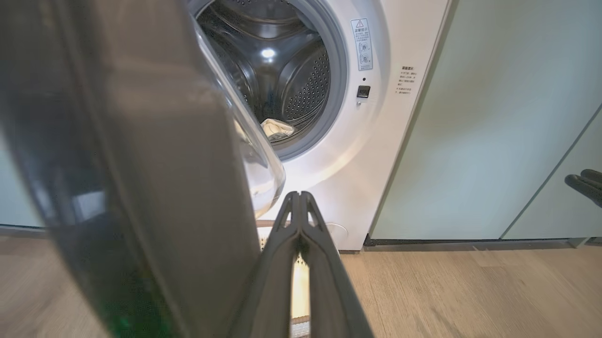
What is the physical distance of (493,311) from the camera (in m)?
0.60

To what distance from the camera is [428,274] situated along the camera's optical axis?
683 millimetres

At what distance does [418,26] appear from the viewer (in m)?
0.35

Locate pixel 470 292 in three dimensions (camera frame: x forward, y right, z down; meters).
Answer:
(0.644, 0.489, 0.328)

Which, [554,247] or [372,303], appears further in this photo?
[554,247]

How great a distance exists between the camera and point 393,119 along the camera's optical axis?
44.4cm

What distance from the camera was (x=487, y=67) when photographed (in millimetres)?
392

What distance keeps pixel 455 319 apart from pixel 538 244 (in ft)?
1.74

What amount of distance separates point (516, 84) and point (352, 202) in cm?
40.2

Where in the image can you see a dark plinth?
[446, 243]

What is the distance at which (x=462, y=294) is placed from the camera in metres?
0.64

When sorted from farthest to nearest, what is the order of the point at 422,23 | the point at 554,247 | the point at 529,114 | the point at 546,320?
the point at 554,247, the point at 546,320, the point at 529,114, the point at 422,23

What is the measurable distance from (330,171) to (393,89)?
8.14 inches

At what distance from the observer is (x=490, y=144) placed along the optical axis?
0.49 m

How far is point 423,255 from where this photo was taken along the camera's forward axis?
2.434 feet

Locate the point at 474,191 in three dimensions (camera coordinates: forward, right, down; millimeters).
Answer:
(573, 442, 30)

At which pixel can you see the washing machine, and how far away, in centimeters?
[357,155], 49.0 centimeters

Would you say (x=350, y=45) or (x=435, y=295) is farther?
(x=435, y=295)

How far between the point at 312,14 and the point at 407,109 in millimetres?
237

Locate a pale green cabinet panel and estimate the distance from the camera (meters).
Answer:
(494, 118), 0.452 meters
